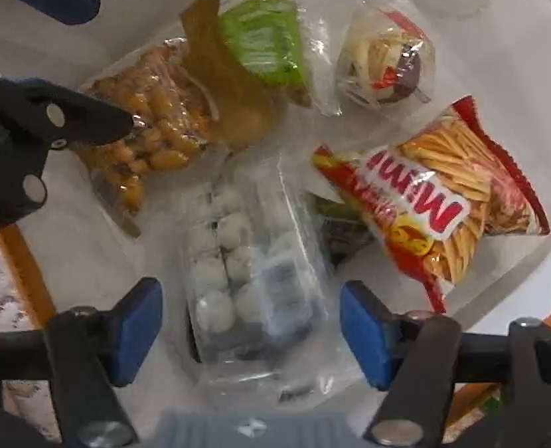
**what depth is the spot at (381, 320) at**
Roughly 10.4 centimetres from the viewpoint.

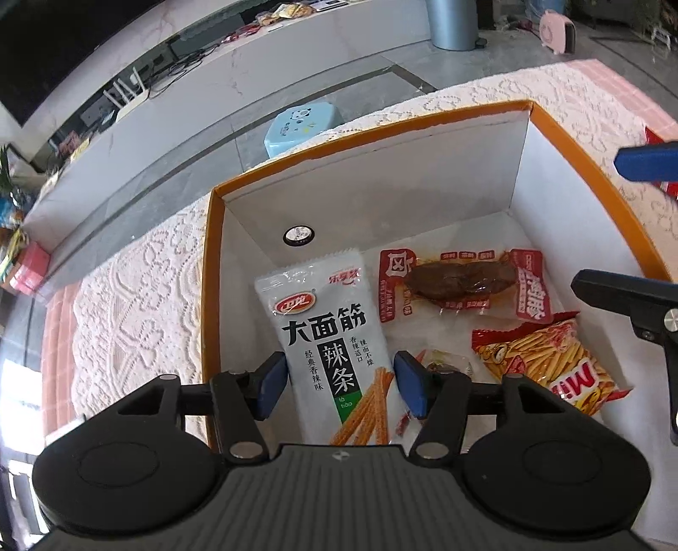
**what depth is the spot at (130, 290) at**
Roughly 32.2 centimetres from the viewpoint.

